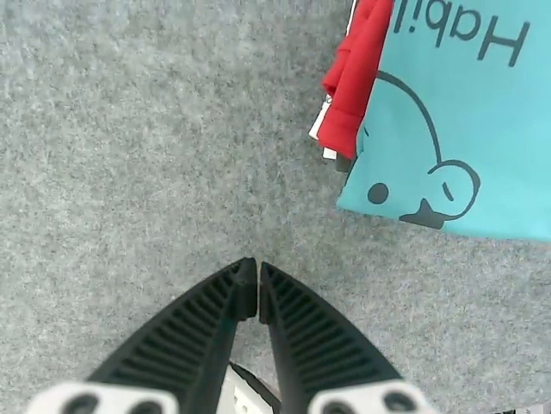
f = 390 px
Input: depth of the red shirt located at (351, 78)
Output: Its depth is about 0.185m.
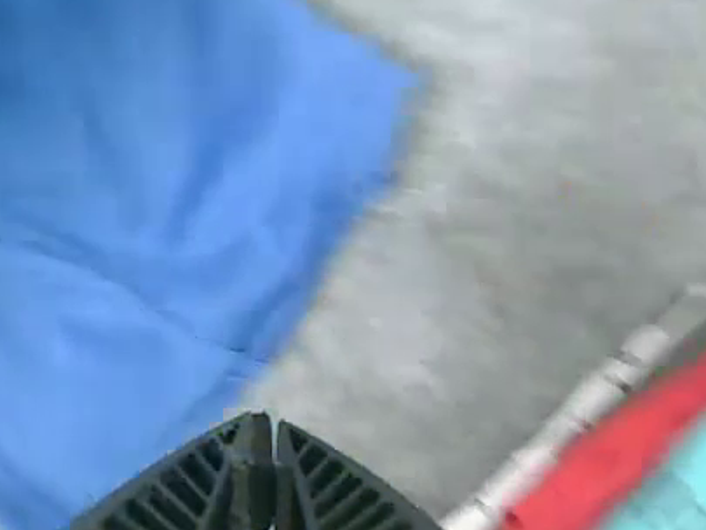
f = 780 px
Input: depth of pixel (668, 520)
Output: Its depth is about 0.244m.
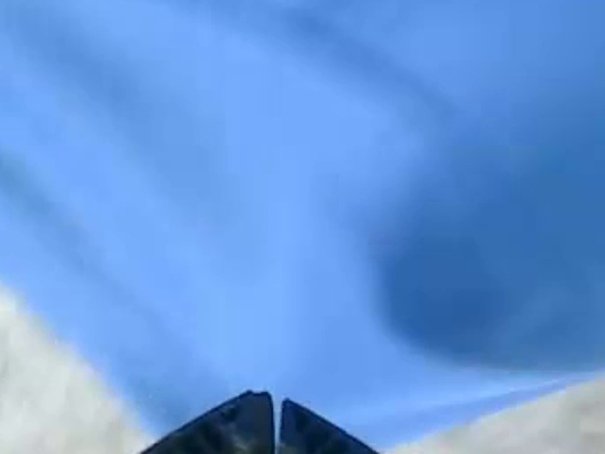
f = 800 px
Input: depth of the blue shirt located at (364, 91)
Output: Its depth is about 0.124m.
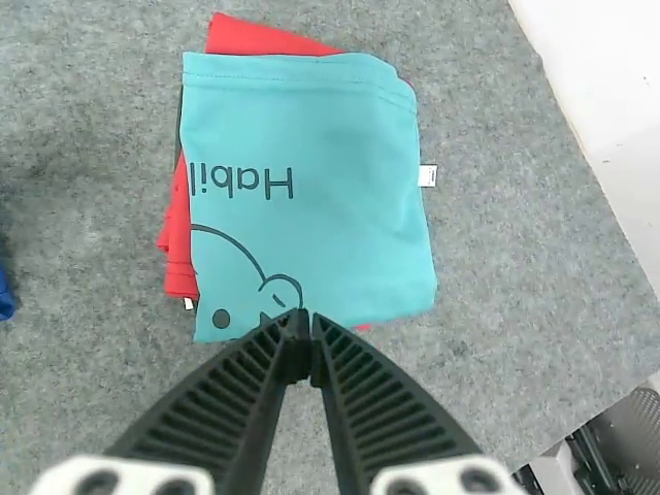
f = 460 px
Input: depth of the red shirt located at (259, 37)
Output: Its depth is about 0.290m.
